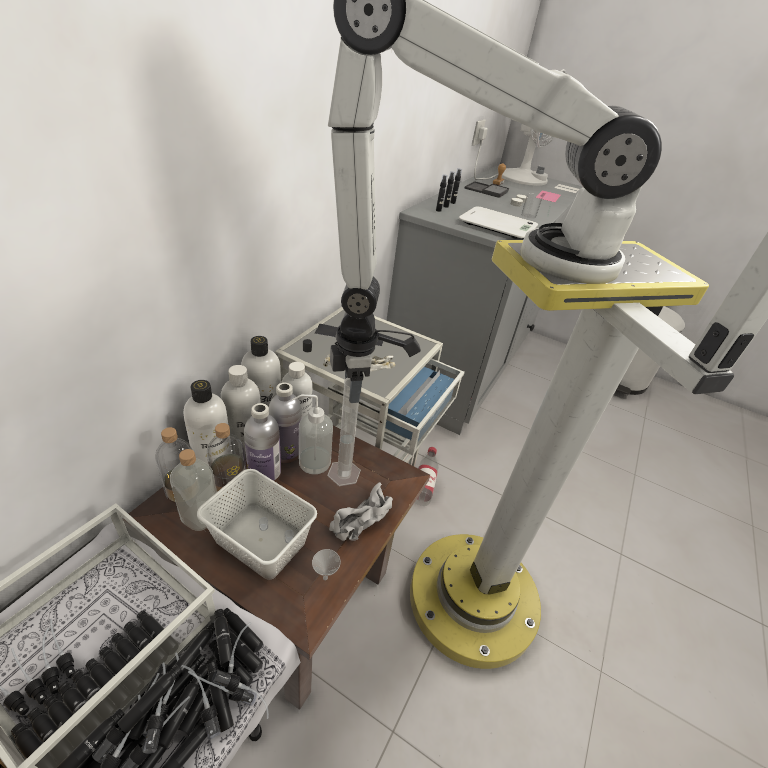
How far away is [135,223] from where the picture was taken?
0.707 m

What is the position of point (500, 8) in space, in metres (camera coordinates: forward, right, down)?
(1.528, 0.387, -1.248)

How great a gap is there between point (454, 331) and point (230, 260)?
880 mm

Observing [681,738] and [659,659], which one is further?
[659,659]

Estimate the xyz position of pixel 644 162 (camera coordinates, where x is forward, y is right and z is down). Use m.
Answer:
(0.523, 0.296, -0.252)

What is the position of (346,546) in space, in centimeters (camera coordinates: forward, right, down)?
(90.5, -7.4, 32.0)

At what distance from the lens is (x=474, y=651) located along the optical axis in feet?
3.785

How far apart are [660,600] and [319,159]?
1.537m

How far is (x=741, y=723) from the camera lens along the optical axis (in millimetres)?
1136

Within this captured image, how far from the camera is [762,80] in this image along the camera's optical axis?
1624mm

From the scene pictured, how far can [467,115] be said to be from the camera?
1637 millimetres

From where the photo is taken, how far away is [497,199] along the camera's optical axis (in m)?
1.699

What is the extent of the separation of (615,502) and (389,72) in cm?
153.0

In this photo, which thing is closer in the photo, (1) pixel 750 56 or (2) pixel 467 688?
(2) pixel 467 688

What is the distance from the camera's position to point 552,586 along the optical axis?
1.365m

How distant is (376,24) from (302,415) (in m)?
0.765

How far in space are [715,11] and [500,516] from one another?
1904mm

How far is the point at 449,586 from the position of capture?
3.979 feet

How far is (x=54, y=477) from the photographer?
2.488 feet

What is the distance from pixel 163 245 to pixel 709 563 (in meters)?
1.789

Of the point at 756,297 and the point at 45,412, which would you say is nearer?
the point at 756,297

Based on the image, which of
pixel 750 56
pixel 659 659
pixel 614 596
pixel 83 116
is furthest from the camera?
pixel 750 56

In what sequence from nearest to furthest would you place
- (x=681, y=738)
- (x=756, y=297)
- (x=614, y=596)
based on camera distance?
1. (x=756, y=297)
2. (x=681, y=738)
3. (x=614, y=596)
